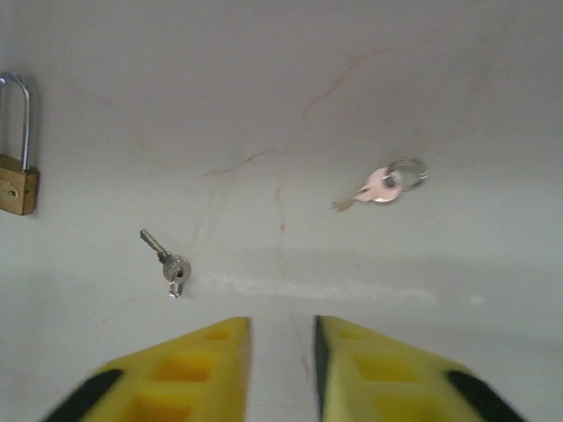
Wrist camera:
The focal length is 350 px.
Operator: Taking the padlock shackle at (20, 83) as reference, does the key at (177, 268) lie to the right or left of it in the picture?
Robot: right
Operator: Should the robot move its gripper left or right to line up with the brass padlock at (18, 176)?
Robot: left
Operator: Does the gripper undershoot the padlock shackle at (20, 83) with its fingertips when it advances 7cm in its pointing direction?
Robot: Yes.
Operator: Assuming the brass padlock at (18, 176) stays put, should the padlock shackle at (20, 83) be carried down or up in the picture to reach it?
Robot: down
